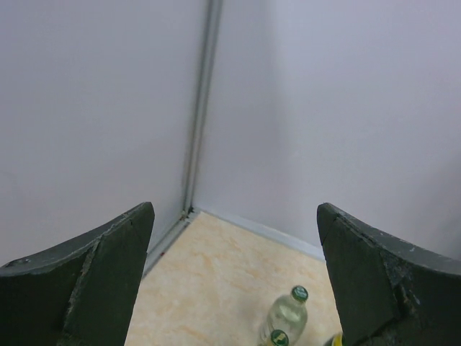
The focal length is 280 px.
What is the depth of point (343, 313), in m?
0.113
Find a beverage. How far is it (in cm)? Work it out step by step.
Position in the image: (287, 316)
Edges: (269, 309), (304, 327)
Apparent span = √((304 − 269)² + (327 − 309)²) = 39 px
Physical span ≈ 6.3 cm
Depth = focal length × physical span ÷ apparent span = 280 × 6.3 ÷ 39 = 45.2 cm
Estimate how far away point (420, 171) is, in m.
0.605
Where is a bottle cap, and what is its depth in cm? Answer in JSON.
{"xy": [300, 293], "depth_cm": 45.2}
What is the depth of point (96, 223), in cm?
48.5
